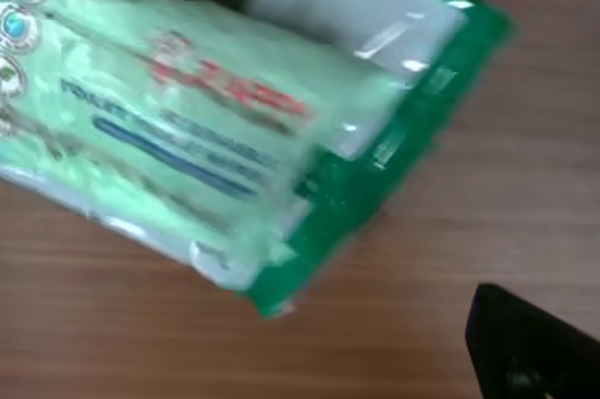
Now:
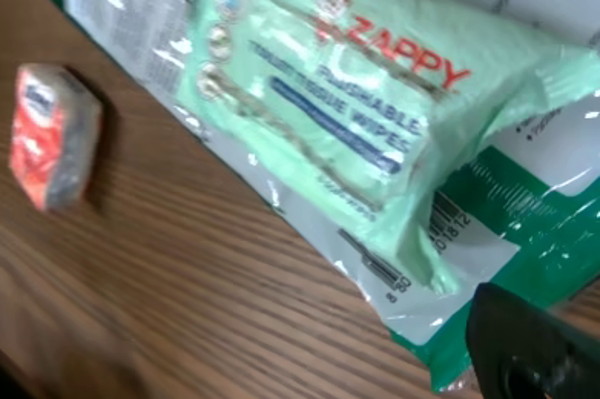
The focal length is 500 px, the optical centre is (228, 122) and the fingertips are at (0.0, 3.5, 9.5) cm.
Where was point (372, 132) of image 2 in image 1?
[232, 171]
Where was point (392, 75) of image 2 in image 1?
[247, 120]
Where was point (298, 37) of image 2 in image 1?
[128, 79]
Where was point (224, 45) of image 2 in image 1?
[10, 77]
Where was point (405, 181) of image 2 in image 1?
[264, 207]
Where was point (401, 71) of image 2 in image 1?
[256, 115]
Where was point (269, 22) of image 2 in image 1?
[83, 60]
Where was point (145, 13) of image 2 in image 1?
out of view
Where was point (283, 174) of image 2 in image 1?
[128, 210]
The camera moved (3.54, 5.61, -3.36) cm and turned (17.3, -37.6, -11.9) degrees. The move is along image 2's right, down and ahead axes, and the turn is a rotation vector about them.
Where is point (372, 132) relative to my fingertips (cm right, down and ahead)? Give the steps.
Match in image 1: (232, 171)
Lens distortion: small
With the camera's turn undone = (232, 171) rotated by (-17.3, 37.6, 11.9) degrees = (603, 420)
Shift in y = 420 - 132 = 288 px
Pixels from centre = 420 - 122 = 298 px
Depth = (focal length * move down - pixels from centre * move ahead) / shift = (500 * 5.61 - 298 * (-3.36)) / 288 = (2805 - (-1001.28)) / 288 = 3806.28 / 288 = 13.2 cm
Right of the camera = (x - centre x) * depth / focal length = (372 - 228) * 13.2 / 500 = 3.8 cm
Down from the camera = (y - centre y) * depth / focal length = (132 - 122) * 13.2 / 500 = 0.3 cm
From the fingertips = (right, down, depth) - fingertips = (3.8, 0.3, 13.2) - (0.0, 3.5, 9.5) = (3.8, -3.2, 3.7) cm
Between the fingers? no
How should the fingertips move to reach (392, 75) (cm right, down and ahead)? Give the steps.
Match in image 1: (247, 120)
Lens distortion: small
With the camera's turn undone = (247, 120) rotated by (-17.3, 37.6, 11.9) degrees = (638, 355)
Shift in y = 355 - 75 = 280 px
Pixels from centre = 355 - 122 = 233 px
Depth = (focal length * move down - pixels from centre * move ahead) / shift = (500 * 5.61 - 233 * (-3.36)) / 280 = (2805 - (-782.88)) / 280 = 3587.88 / 280 = 12.8 cm
Right of the camera = (x - centre x) * depth / focal length = (392 - 228) * 12.8 / 500 = 4.2 cm
Down from the camera = (y - centre y) * depth / focal length = (75 - 122) * 12.8 / 500 = -1.2 cm
From the fingertips = (right, down, depth) - fingertips = (4.2, -1.2, 12.8) - (0.0, 3.5, 9.5) = (4.2, -4.7, 3.3) cm
Between the fingers? no
